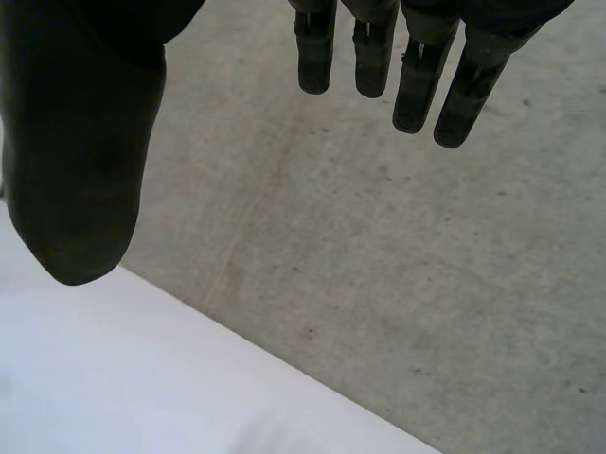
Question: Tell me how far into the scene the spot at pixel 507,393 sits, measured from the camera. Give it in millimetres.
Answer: approximately 613 millimetres

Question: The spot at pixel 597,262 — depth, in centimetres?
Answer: approximately 58 centimetres

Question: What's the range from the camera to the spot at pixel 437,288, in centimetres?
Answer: approximately 64 centimetres

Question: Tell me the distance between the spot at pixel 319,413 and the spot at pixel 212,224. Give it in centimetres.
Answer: approximately 39 centimetres

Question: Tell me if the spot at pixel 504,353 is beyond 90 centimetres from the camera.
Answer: no

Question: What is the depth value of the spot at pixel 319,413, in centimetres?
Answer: approximately 61 centimetres

